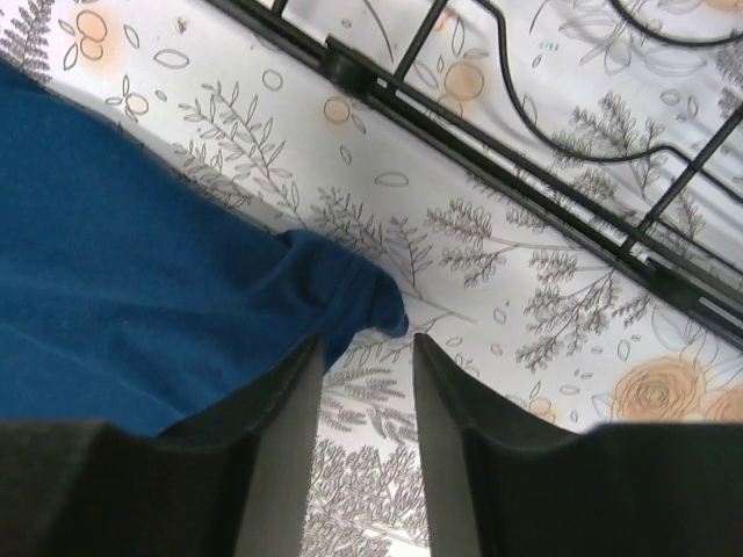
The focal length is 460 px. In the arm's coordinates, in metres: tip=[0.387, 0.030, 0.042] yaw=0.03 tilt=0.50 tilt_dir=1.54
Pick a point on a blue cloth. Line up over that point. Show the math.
Blue cloth: at (148, 304)
Where the gripper would land: (366, 316)
Offset right in the image ≈ -0.078 m
Offset up in the image ≈ 0.007 m
Image right, in the arm's axes = (cos(yaw), sin(yaw)) = (cos(0.03), sin(0.03)) = (1.000, 0.030)
Image up, in the arm's axes = (-sin(yaw), cos(yaw)) = (-0.030, 1.000)
Move = offset right · image right + offset up · image up = -0.078 · (1.000, 0.030) + 0.007 · (-0.030, 1.000) = (-0.078, 0.005) m
New position = tip + move = (0.387, 0.030) + (-0.078, 0.005) = (0.309, 0.035) m
Distance to move = √((-0.078)² + 0.005²) = 0.078 m
Lined up to begin with (within 0.02 m)? 0.078 ≥ 0.02, so no
